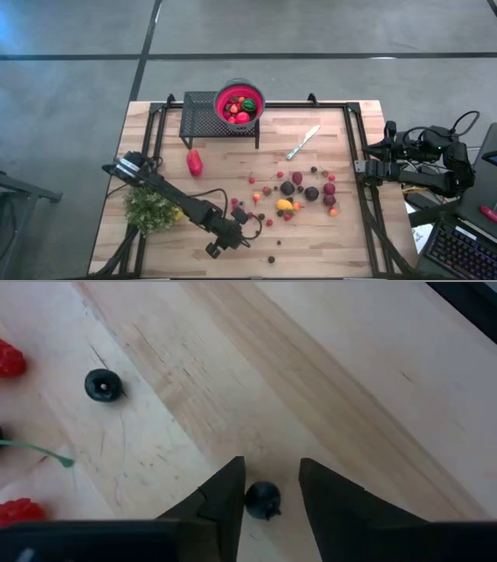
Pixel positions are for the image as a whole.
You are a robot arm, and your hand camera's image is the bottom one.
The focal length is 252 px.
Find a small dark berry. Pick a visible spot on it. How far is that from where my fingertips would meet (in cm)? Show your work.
Where the fingertips would meet: at (274, 468), depth: about 11.0 cm
Small dark berry: at (262, 500), depth: about 9.6 cm
Forward = object depth - fingertip depth = 9.6 - 11.0 = -1.4 cm
Right of the fingertips: about -0.5 cm
Down from the fingertips: about 1.0 cm
Total distance = sqrt(forward^2 + right^2 + down^2) = sqrt((-1.4)^2 + (-0.5)^2 + 1.0^2) = 1.8 cm
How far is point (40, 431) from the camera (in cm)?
10.8
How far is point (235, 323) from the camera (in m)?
0.115
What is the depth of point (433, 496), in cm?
10.0
